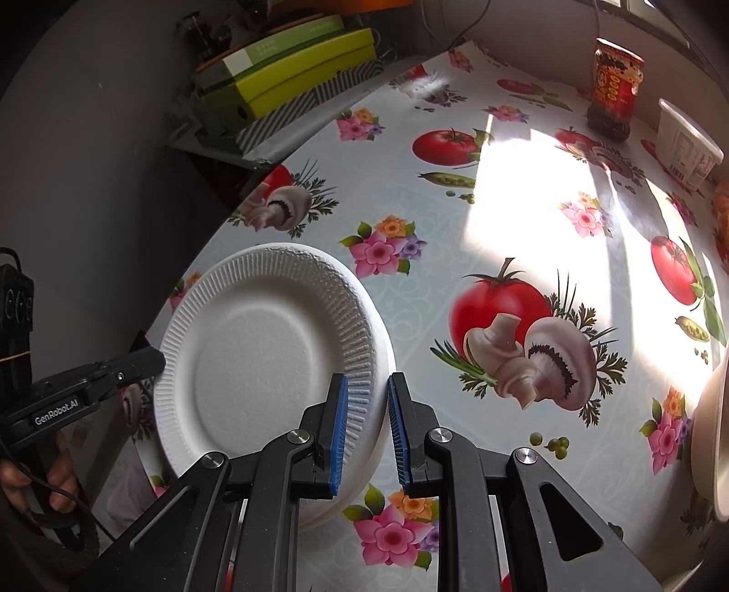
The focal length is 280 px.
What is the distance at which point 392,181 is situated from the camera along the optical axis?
223 mm

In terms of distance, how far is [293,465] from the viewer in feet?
0.227

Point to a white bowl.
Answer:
[711,432]

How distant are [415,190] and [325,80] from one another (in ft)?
1.043

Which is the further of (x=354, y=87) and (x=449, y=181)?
(x=354, y=87)

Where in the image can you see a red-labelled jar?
[612,86]

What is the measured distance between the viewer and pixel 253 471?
69mm

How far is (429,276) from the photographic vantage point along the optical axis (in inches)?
6.88

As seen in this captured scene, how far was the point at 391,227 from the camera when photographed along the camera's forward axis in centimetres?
20.0

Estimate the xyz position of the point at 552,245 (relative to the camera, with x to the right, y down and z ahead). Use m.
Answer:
(0.132, -0.045, 0.161)

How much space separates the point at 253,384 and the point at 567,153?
34.5 centimetres

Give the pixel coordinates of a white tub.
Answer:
[687, 145]

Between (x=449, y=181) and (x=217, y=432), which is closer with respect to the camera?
(x=217, y=432)

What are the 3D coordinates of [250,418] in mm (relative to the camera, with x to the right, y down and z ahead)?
(-66, 63, 146)

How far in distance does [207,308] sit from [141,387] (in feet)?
0.428

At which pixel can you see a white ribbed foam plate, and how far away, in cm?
[259,359], 15.9 cm

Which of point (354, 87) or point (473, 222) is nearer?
point (473, 222)

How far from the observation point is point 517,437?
0.120 metres

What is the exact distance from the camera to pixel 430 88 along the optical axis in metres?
0.287

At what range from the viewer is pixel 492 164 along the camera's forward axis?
20.8 centimetres

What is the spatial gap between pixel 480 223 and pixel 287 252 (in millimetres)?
134
